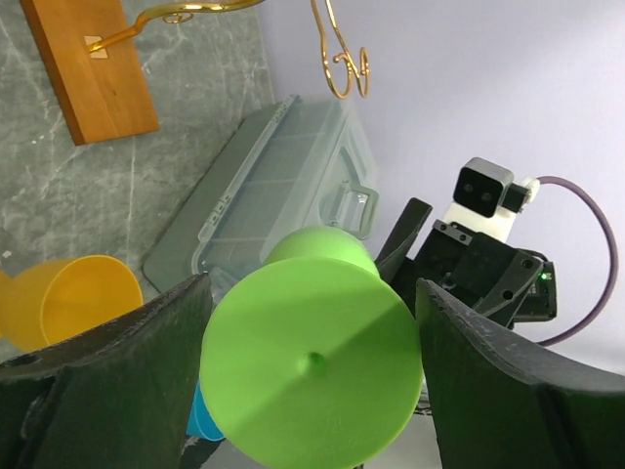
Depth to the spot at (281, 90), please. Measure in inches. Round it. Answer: I'd say 38 inches.
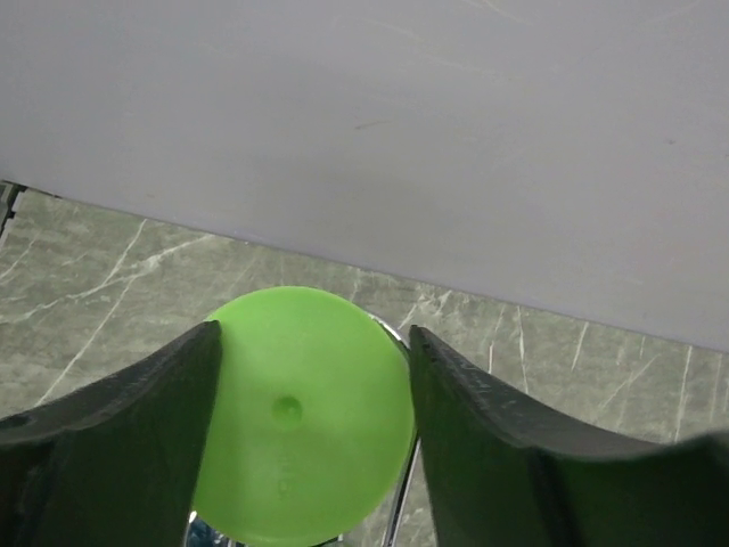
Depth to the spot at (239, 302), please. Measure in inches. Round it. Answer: I'd say 6 inches.
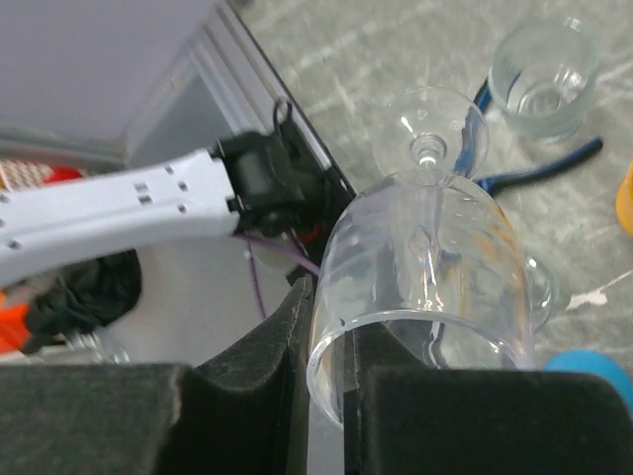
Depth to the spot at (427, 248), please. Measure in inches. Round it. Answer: I'd say 4 inches.
